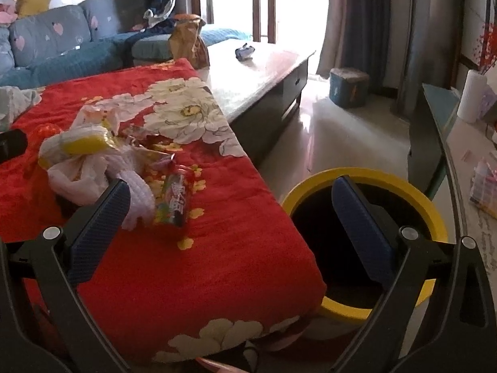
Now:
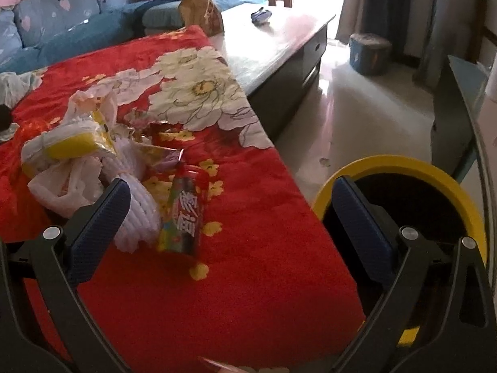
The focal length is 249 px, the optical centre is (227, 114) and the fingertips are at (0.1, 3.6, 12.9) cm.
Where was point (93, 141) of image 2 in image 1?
[104, 141]
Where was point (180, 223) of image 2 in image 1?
[171, 204]
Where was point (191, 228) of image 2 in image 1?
[180, 207]
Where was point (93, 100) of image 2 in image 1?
[100, 112]
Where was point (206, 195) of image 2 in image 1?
[191, 189]
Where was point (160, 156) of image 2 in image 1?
[156, 158]
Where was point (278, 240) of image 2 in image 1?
[249, 221]
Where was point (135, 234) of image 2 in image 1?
[135, 214]
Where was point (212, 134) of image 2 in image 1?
[197, 147]
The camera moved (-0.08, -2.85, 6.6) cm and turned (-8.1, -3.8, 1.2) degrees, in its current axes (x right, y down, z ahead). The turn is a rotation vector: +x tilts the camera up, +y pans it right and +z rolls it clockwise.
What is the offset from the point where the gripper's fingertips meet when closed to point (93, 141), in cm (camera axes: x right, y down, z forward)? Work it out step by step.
In image 1: (104, 141)
Lens distortion: large, but it mostly cancels out here
Without the rotation = (104, 141) rotated by (8.1, 3.8, -1.2) degrees = (125, 108)
Parallax in y = 108 - 141 = -33 px
Pixels from centre = 108 - 114 = -6 px
Depth = (focal length * move down - pixels from centre * move ahead) / parallax = (249 * (-2.85) - (-6) * 6.6) / (-33) = (-709.65 - (-39.6)) / (-33) = -670.05 / (-33) = 20.3 cm
Right of the camera ≈ -12.3 cm
Down from the camera ≈ 2.5 cm
Offset = (right, down, depth) - fingertips = (-12.3, 2.5, 20.3) - (0.1, 3.6, 12.9) = (-12.4, -1.1, 7.4) cm
Would closing now pinch that exact spot? no
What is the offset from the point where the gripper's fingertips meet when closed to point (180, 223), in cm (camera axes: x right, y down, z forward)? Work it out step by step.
In image 1: (171, 204)
Lens distortion: small
Without the rotation = (171, 204) rotated by (8.1, 3.8, -1.2) degrees = (191, 166)
Parallax in y = 166 - 223 = -57 px
Pixels from centre = 166 - 114 = 52 px
Depth = (focal length * move down - pixels from centre * move ahead) / parallax = (249 * (-2.85) - 52 * 6.6) / (-57) = (-709.65 - 343.2) / (-57) = -1052.85 / (-57) = 18.5 cm
Right of the camera ≈ -3.8 cm
Down from the camera ≈ 8.8 cm
Offset = (right, down, depth) - fingertips = (-3.8, 8.8, 18.5) - (0.1, 3.6, 12.9) = (-3.9, 5.2, 5.6) cm
Would closing now pinch that exact spot? no
